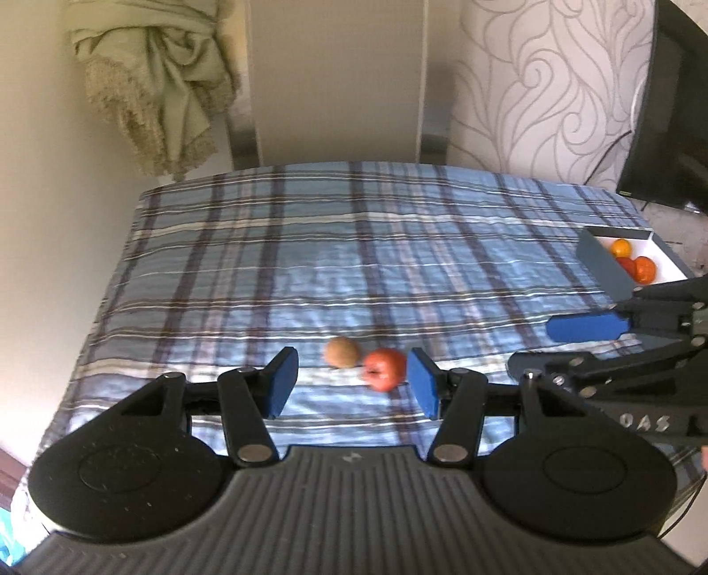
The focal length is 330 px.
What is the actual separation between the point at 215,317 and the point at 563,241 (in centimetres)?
42.6

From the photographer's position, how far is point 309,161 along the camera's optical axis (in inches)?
22.07

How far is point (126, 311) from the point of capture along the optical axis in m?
0.28

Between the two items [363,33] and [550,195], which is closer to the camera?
[363,33]

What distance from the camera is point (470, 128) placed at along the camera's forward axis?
0.57 metres

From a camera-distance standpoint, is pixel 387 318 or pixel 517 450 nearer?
pixel 517 450

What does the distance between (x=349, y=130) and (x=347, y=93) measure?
0.07 meters

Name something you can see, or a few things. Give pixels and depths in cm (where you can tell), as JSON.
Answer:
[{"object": "white panel", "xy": [336, 80], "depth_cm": 47.0}, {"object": "white box", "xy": [648, 235]}, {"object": "blue plaid cloth", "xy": [336, 248], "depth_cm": 35.4}, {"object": "beige cloth", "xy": [155, 89], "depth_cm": 31.8}, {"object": "dark screen", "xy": [664, 133]}, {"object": "red apple", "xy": [384, 369], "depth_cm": 21.5}]

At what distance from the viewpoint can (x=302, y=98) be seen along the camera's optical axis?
1.597ft

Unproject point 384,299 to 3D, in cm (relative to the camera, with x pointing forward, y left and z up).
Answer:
(29.6, -2.8, -1.9)

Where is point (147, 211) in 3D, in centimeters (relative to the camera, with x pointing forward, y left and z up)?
(40.3, 29.7, 9.6)

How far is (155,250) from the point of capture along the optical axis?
35.7cm

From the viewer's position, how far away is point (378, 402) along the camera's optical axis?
22.0 centimetres

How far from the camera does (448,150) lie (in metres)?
0.61

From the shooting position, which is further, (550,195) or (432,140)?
(432,140)

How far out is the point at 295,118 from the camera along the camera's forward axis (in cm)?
50.9

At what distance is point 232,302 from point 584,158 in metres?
0.78

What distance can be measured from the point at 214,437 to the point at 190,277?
0.602 ft
